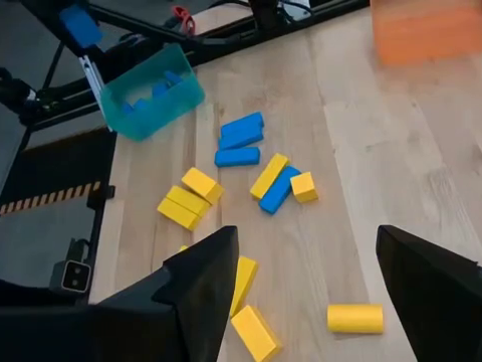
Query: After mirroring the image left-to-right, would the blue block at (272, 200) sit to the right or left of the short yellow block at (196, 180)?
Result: left
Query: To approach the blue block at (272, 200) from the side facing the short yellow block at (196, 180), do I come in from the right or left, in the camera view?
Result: left
